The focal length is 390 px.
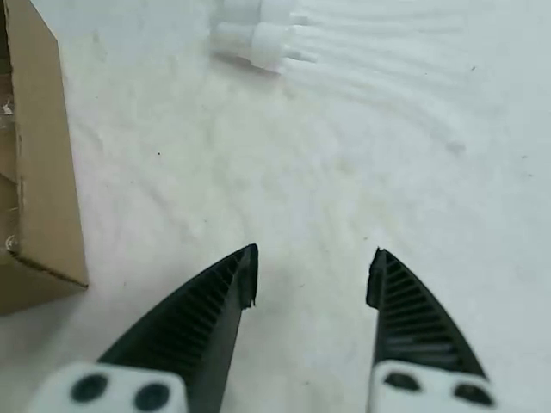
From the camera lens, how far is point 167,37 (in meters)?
0.23

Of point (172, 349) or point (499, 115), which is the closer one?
point (172, 349)

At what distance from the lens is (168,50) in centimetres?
22.2

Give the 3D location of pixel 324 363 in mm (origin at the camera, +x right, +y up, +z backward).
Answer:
(18, -68, -167)

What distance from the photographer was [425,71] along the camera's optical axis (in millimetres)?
217

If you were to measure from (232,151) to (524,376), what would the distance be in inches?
6.58

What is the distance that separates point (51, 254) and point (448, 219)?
178 millimetres

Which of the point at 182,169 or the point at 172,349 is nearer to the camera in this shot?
the point at 172,349

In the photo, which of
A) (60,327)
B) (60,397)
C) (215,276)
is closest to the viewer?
(60,397)

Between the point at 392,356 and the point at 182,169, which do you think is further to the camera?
the point at 182,169

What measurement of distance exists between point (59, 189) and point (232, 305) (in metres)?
0.11

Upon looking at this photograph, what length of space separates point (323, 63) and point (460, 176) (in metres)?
0.10

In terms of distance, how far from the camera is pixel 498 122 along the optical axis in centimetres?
21.1

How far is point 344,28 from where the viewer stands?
8.91 inches

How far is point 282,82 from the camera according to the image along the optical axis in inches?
8.28

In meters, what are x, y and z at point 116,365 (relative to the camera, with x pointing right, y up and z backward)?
(-0.035, -0.033, -0.081)

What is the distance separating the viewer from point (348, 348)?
0.17 m

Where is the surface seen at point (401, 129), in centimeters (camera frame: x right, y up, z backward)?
(6.4, 4.1, -20.8)

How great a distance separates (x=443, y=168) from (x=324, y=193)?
65 mm

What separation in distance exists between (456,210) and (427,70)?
8.1 cm

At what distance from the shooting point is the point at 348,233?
0.19 m

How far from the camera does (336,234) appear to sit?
0.19 meters

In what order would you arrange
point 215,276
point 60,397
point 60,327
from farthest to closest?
1. point 60,327
2. point 215,276
3. point 60,397
